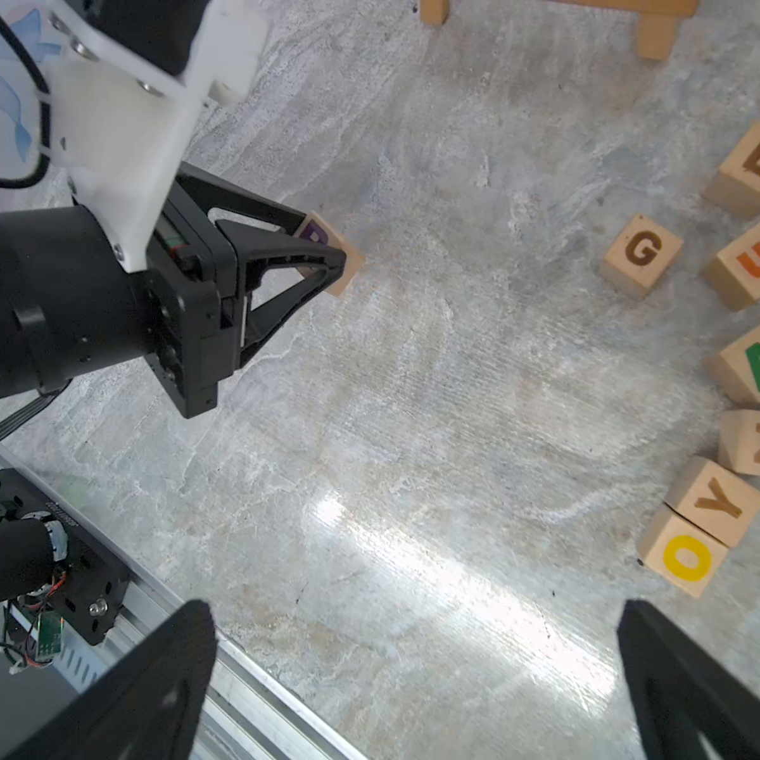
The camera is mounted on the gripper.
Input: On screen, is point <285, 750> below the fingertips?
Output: Yes.
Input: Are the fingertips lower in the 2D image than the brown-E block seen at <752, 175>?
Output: Yes.
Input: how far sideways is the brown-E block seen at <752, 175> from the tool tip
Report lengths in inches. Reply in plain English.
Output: Laterally, the brown-E block seen at <752, 175> lies away from the gripper tips by 6.5 in right.
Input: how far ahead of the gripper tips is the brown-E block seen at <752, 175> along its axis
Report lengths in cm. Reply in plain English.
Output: Measured along the approach axis, the fingertips are short of the brown-E block seen at <752, 175> by 17.7 cm.
